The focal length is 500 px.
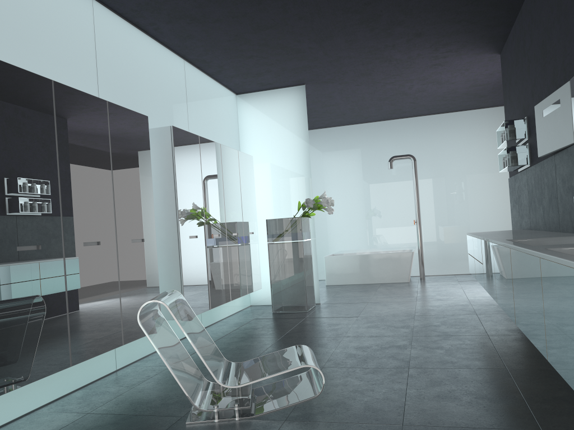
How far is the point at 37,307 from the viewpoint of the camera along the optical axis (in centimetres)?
352

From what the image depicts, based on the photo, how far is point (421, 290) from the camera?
9.25 meters

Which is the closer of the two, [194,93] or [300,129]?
[194,93]

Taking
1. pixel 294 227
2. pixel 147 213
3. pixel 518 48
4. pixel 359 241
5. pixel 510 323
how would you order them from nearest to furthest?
1. pixel 147 213
2. pixel 510 323
3. pixel 518 48
4. pixel 294 227
5. pixel 359 241

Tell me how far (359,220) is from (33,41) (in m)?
8.95

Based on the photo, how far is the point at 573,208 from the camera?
4439mm

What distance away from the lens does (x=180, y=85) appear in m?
6.78

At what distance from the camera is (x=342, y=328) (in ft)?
20.6

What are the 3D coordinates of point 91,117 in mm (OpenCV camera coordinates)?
(-1673, -931, 4257)

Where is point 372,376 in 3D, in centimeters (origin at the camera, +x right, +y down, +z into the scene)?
(73, 128, 422)

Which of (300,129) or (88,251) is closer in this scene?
(88,251)

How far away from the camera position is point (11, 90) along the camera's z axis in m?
3.43

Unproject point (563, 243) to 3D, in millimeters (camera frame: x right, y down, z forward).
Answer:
(2252, 142, 4046)

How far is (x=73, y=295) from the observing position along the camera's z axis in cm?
388

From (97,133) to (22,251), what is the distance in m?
1.34

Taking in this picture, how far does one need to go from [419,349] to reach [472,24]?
4230mm

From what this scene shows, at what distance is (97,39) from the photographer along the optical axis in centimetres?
507

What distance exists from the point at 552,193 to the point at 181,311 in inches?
154

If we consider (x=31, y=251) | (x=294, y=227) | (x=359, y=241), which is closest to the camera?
(x=31, y=251)

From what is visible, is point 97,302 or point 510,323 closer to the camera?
point 97,302

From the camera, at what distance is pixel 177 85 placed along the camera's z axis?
6.70m

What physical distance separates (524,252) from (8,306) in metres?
3.29

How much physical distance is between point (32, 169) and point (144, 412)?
1.97 m
